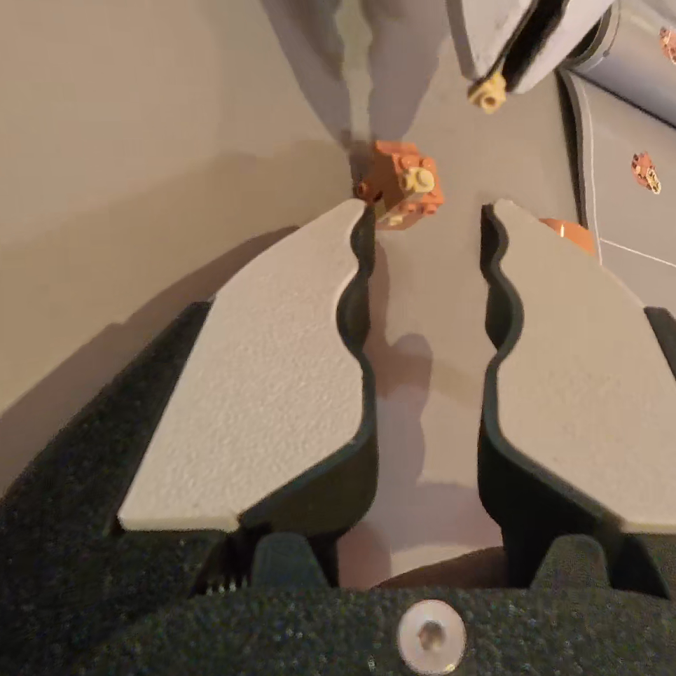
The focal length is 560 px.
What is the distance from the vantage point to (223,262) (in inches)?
6.21

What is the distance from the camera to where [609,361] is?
8.0cm

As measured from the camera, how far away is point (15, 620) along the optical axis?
6.5cm

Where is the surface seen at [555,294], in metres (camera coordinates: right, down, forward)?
(0.038, -0.008, 0.092)

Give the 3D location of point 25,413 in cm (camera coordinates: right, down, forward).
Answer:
(-6.2, 1.3, 13.3)

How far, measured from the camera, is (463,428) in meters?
0.180

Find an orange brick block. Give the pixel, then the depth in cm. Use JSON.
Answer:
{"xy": [401, 186], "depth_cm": 15.9}

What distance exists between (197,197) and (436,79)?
4.55 inches

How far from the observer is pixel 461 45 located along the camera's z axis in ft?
0.416

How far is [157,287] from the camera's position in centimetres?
14.9

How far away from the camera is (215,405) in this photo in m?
0.082

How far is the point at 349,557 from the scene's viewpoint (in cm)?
15.6
